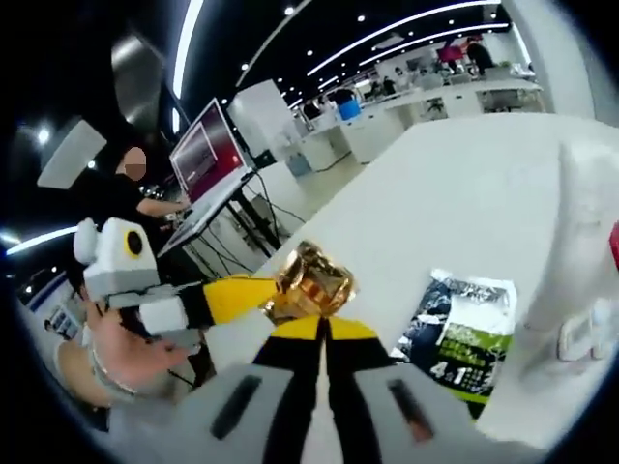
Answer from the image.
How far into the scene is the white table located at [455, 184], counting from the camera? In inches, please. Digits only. 13.3
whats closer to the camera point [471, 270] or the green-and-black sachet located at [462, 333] green-and-black sachet located at [462, 333]
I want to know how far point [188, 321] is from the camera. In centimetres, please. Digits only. 9.8
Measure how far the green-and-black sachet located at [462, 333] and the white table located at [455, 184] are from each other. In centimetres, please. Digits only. 30.4
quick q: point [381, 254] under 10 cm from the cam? no
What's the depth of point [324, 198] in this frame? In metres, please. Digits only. 2.657
